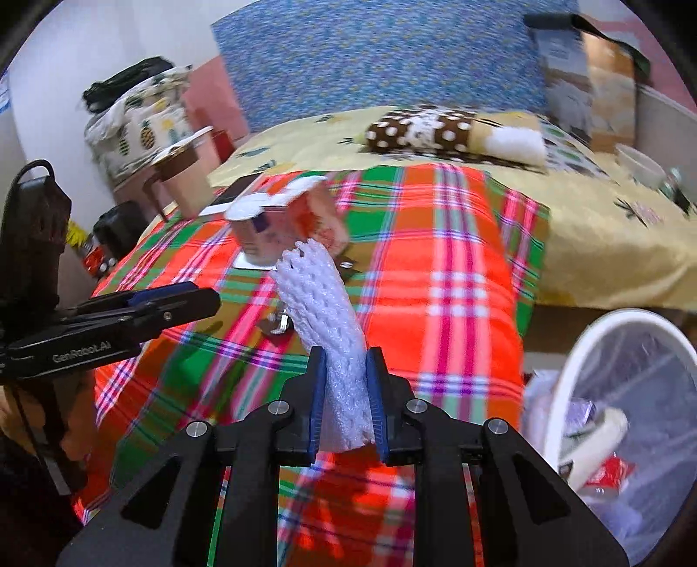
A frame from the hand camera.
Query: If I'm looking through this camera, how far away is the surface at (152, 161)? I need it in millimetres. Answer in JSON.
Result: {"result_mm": 821}
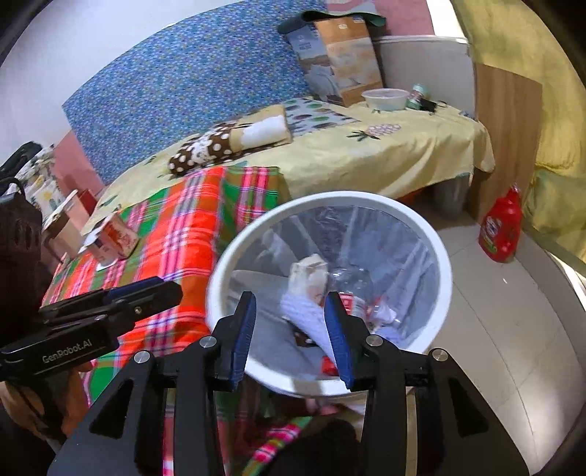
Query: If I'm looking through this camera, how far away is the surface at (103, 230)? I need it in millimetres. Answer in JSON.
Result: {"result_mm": 281}
